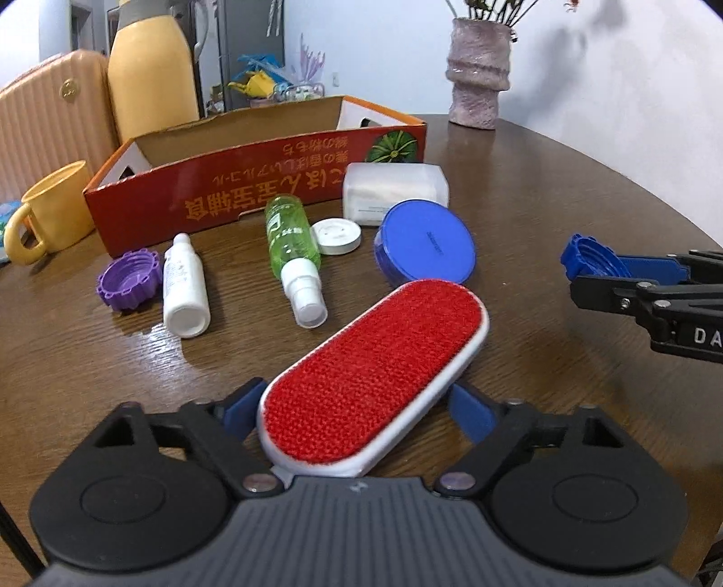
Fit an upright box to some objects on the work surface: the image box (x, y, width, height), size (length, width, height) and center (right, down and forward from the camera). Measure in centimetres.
white round cap: [281, 258, 47, 71]; [3.9, 2.1, 2.6]; [-3.3, 0.4, 19.3] cm

